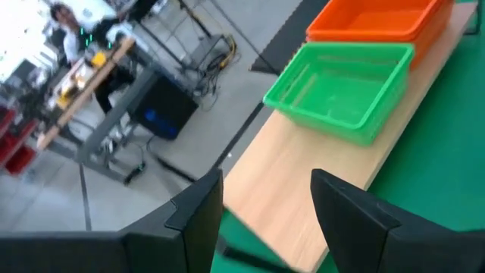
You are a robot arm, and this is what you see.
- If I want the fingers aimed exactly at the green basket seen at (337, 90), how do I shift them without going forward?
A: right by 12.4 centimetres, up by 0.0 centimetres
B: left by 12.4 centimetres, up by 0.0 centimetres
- A
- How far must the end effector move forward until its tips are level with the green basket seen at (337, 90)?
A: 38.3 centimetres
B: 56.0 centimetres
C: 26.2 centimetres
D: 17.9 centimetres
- C
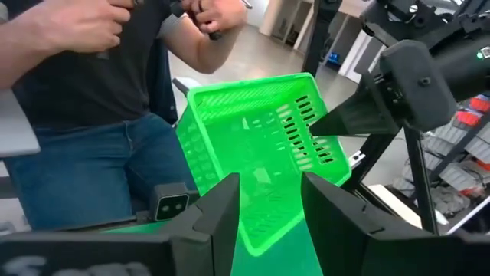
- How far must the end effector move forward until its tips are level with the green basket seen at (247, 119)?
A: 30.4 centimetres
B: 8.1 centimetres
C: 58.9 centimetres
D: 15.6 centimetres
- D
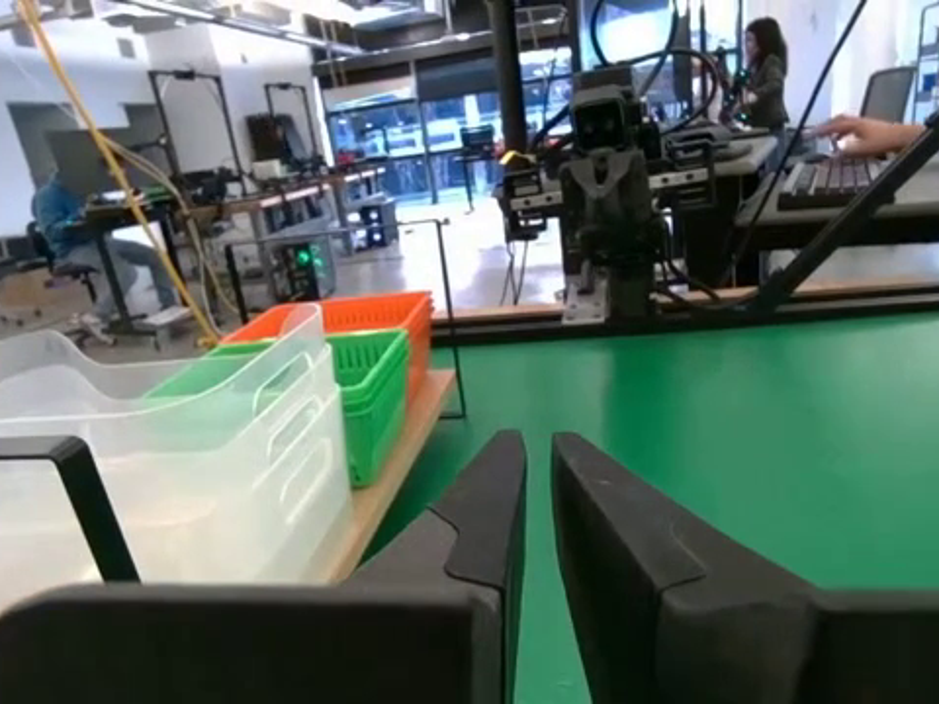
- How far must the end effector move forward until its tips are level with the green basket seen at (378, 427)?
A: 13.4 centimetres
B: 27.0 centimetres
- B
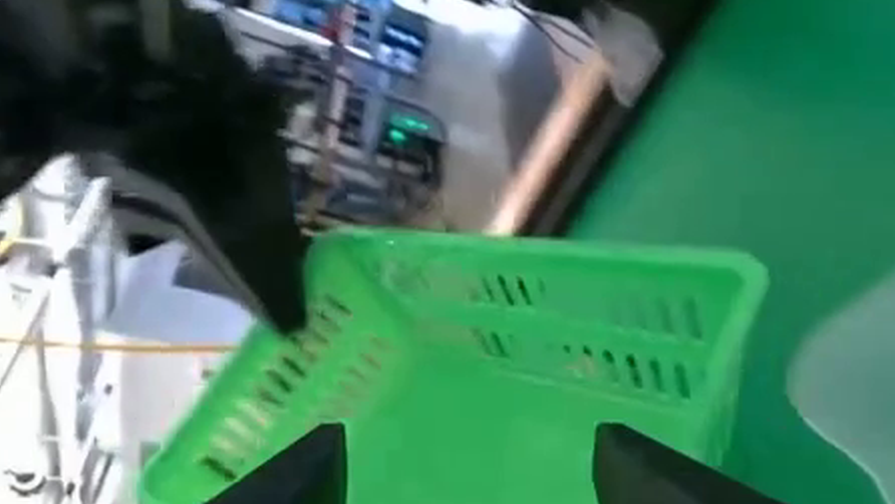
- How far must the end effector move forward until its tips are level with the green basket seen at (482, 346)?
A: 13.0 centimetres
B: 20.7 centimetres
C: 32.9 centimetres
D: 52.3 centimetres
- A
